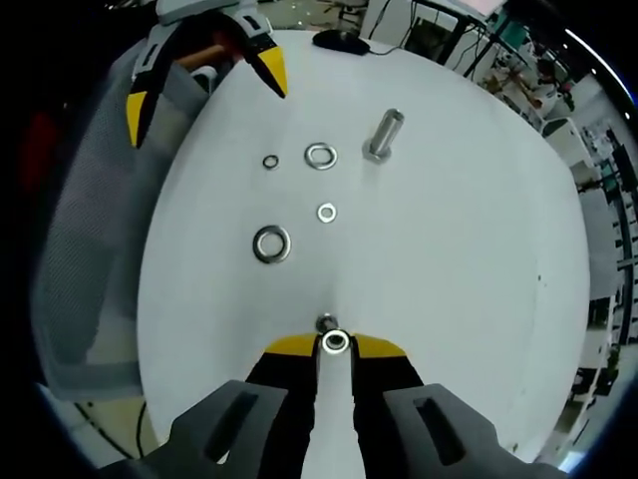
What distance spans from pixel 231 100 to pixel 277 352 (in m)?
0.309

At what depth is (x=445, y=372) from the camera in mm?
182

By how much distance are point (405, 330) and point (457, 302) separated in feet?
0.238

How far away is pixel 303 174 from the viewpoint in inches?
8.27

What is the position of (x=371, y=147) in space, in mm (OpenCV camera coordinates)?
(49, -105, 210)

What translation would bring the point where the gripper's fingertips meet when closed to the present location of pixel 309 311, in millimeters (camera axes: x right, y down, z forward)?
(-19, -1, 58)

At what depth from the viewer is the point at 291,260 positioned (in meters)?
0.191

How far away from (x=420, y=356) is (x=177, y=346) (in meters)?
0.254

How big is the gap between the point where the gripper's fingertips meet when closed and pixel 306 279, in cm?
7.4

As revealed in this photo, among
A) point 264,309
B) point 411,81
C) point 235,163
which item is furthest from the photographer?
point 411,81

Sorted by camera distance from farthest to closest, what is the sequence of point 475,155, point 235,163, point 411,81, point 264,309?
point 411,81
point 475,155
point 235,163
point 264,309

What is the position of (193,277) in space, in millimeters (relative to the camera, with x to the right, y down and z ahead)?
(-131, 33, 178)

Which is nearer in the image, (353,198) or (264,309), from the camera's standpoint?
(264,309)

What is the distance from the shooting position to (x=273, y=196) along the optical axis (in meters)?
0.202

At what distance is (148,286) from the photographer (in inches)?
6.62

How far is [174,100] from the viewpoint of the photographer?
0.188 metres

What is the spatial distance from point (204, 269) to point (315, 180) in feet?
0.469

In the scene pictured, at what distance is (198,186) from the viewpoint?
0.644 ft

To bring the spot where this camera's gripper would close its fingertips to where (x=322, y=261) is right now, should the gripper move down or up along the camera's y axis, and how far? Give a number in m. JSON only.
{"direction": "up", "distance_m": 0.045}

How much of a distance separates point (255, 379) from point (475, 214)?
288mm

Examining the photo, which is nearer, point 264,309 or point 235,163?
point 264,309

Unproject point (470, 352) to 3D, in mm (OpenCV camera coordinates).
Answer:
(175, 133, 190)

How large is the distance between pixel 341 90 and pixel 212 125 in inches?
7.24

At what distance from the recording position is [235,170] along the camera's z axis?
20.4cm

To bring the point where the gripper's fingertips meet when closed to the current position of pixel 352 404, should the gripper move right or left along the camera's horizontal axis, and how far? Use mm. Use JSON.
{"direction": "right", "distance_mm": 22}

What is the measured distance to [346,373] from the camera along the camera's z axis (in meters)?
0.175
